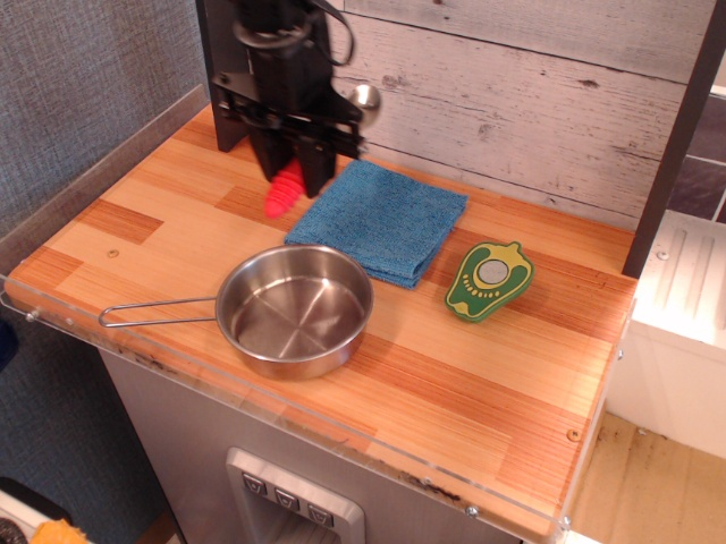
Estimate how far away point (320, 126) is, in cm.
41.0
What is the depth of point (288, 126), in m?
0.424
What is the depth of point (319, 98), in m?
0.410
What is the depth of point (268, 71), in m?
0.391
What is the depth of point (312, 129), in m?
0.413
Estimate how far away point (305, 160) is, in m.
0.423
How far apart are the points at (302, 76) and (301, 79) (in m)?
0.002
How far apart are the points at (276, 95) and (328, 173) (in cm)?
7.3
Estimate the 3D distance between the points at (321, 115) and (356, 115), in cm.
2.0
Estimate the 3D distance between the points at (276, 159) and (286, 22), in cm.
10.7
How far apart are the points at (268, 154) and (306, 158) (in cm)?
3.5
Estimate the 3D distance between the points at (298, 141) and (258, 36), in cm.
6.6
